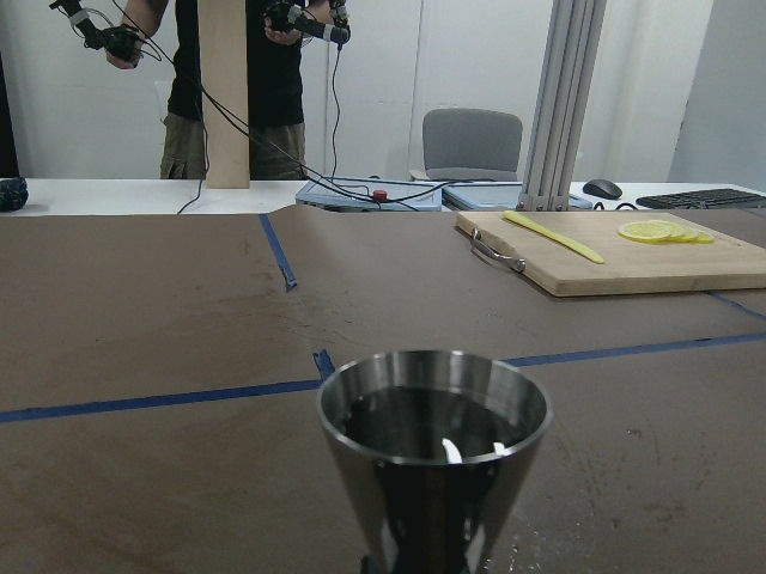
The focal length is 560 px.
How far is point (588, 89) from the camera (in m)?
0.739
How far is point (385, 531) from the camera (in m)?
0.176
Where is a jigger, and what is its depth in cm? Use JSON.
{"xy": [429, 502], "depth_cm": 16.4}
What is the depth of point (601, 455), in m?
0.302
